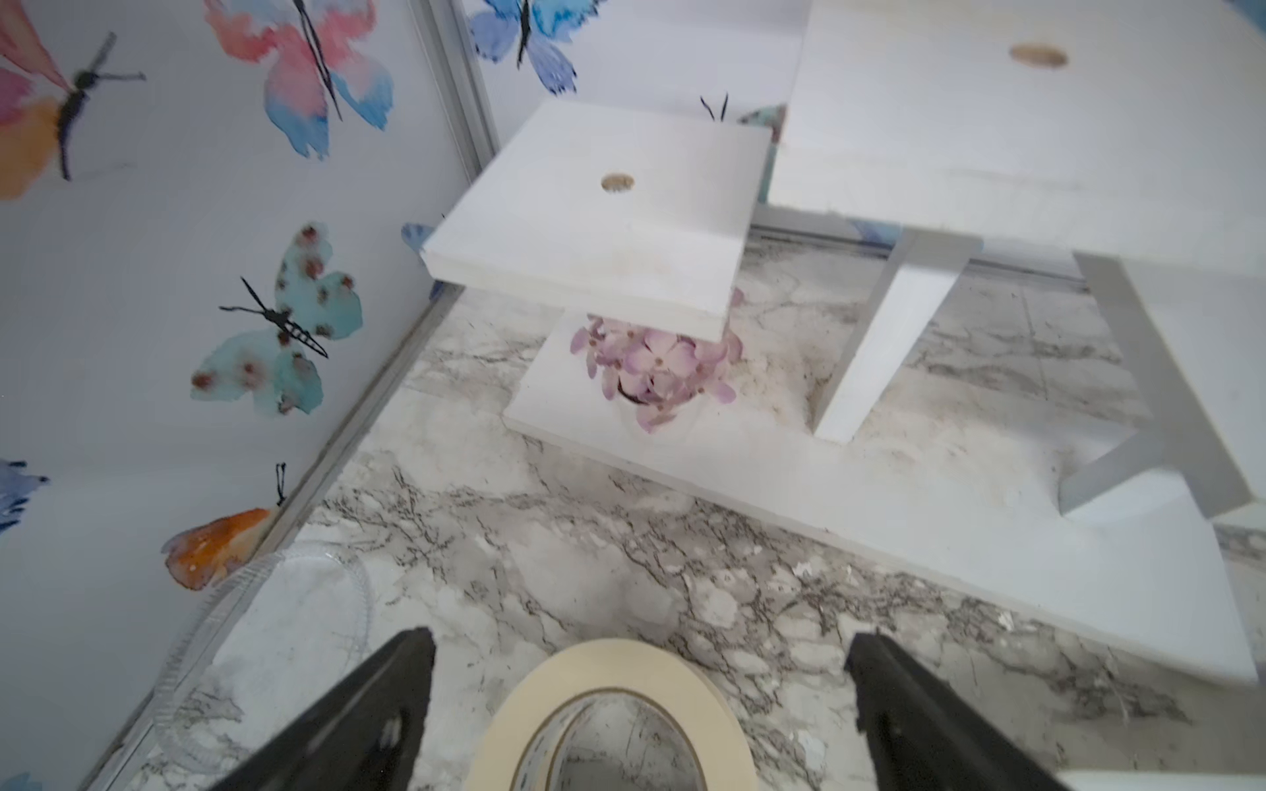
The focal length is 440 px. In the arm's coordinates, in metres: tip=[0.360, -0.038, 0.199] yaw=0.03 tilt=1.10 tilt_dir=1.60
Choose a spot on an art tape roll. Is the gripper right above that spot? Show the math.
Art tape roll: at (600, 668)
Spot straight below the gripper: (641, 701)
Gap right in the picture ≈ -0.019 m
Gap up in the picture ≈ 0.012 m
Picture right, in the arm's axes = (cos(yaw), sin(yaw)) = (cos(0.03), sin(0.03)) = (1.000, 0.030)
Picture up, in the arm's axes = (-sin(yaw), cos(yaw)) = (-0.030, 1.000)
Move = gap right * picture right + gap up * picture up = -0.019 * (1.000, 0.030) + 0.012 * (-0.030, 1.000) = (-0.019, 0.011) m
Goal = tip + move = (0.360, -0.038) + (-0.019, 0.011) = (0.341, -0.027) m
Length of the move = sqrt((-0.019)^2 + 0.011^2) = 0.022 m
Lined up (within 0.02 m)? 0.022 >= 0.02, so no
